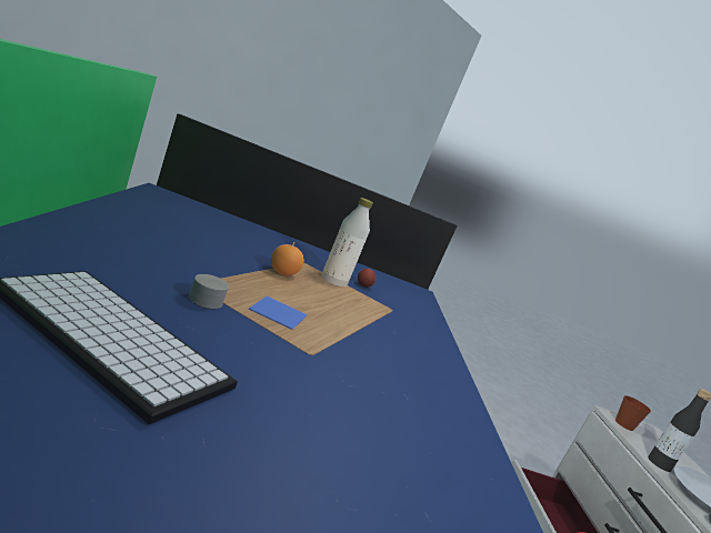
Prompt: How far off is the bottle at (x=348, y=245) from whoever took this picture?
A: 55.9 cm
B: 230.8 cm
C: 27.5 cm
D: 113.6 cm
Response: D: 113.6 cm

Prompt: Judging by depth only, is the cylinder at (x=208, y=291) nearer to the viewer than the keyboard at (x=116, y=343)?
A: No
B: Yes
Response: A: No

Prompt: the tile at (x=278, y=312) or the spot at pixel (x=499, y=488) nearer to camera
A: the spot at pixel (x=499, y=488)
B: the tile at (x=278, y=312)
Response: A: the spot at pixel (x=499, y=488)

